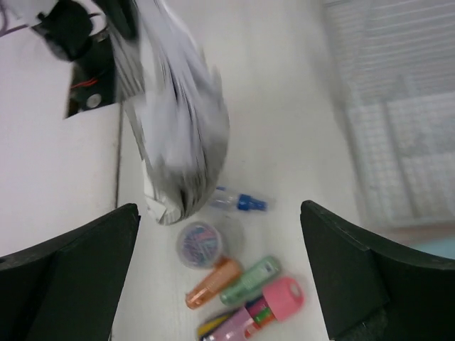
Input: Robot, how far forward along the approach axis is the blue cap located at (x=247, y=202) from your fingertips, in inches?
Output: The blue cap located at (x=247, y=202) is 5.2 inches ahead.
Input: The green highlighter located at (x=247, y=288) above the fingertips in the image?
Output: No.
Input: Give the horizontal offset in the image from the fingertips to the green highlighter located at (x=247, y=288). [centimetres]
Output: Best guess: 2.8 centimetres right.
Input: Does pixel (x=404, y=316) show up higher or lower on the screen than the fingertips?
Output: In the picture, pixel (x=404, y=316) appears lower than the fingertips.
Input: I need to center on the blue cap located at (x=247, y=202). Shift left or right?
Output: Right.
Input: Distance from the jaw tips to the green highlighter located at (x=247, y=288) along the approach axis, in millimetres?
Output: Looks like 35 millimetres.
